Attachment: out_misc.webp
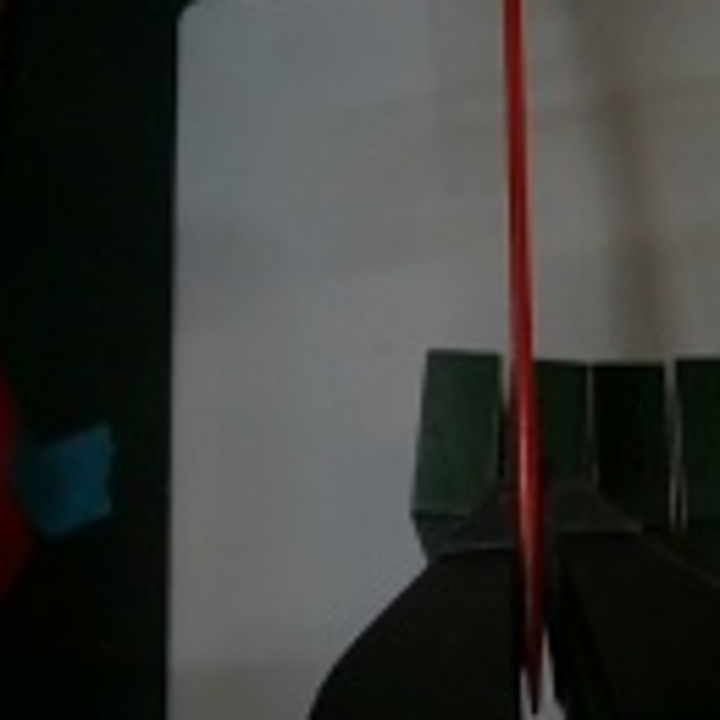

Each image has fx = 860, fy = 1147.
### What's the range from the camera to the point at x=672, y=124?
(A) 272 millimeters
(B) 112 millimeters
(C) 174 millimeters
A

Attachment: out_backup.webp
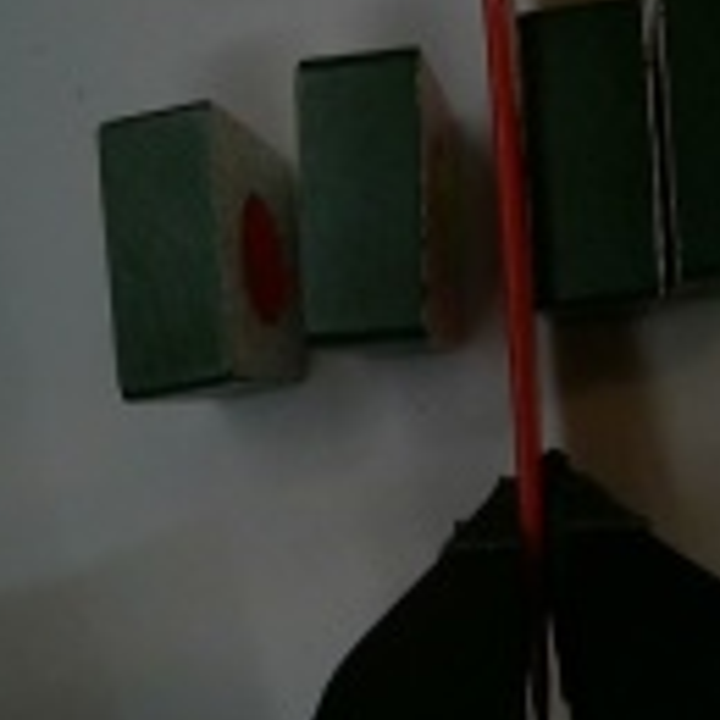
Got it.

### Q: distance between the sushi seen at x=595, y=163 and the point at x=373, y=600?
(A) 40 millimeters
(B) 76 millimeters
B

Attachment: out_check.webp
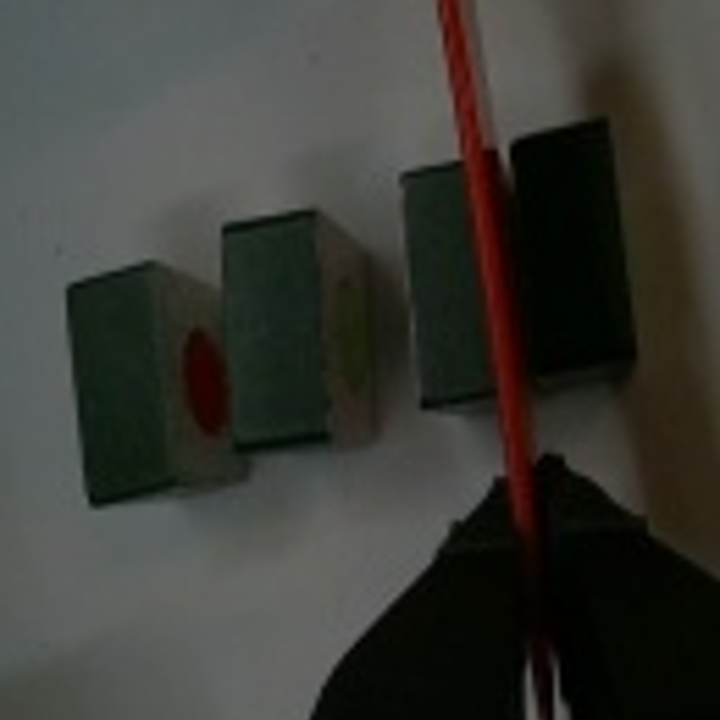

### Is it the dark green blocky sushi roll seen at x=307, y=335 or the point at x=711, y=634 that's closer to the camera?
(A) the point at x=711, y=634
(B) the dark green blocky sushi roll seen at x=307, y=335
A

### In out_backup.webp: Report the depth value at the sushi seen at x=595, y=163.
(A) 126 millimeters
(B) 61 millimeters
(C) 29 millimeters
A

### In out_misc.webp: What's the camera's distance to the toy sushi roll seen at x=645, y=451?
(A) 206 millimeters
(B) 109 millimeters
A

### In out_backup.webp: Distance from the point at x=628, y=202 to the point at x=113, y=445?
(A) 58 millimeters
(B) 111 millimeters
B

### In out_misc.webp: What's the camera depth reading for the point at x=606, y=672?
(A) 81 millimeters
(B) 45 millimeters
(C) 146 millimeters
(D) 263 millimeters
A

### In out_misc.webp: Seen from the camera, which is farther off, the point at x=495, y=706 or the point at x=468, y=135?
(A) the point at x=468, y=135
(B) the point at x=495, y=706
A

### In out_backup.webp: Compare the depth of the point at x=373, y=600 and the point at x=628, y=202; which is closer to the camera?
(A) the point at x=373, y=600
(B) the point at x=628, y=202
B

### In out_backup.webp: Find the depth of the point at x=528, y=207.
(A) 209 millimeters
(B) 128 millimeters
B

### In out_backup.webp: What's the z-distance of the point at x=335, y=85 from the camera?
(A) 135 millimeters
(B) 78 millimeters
A

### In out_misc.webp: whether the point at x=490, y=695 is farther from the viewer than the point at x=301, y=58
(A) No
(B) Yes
A

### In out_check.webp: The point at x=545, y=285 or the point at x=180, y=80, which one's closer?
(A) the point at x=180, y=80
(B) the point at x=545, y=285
B

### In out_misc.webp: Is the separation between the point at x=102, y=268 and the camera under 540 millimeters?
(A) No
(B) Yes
B

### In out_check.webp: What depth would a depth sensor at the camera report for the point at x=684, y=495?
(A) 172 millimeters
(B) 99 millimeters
A

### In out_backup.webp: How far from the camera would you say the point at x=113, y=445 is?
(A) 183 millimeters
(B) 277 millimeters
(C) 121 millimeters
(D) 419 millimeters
A

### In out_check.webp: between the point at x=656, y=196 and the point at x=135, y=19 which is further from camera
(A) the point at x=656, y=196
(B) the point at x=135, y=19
B

